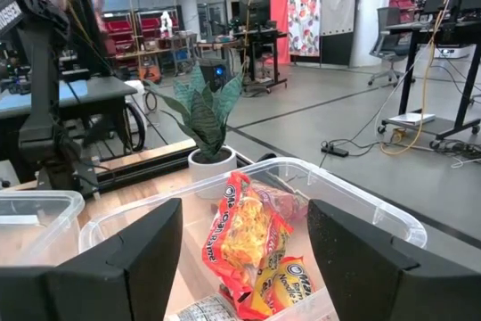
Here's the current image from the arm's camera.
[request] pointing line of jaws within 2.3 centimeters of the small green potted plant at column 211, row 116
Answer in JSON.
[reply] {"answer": false}
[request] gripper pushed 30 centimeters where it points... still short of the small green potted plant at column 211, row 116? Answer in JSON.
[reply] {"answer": true}
